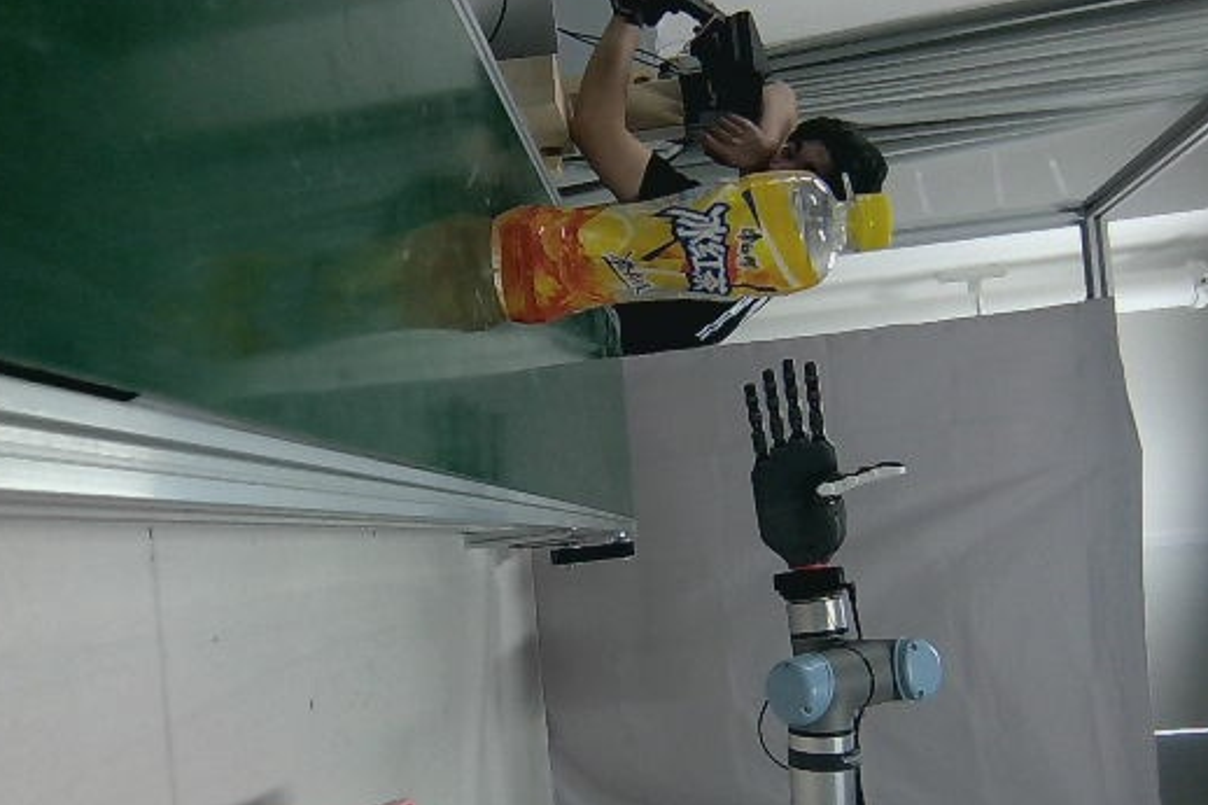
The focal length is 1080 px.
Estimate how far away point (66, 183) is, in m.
0.191
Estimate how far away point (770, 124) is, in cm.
204.9
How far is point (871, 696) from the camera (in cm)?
125.3
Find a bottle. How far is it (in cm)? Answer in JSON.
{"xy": [759, 234], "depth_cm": 58.5}
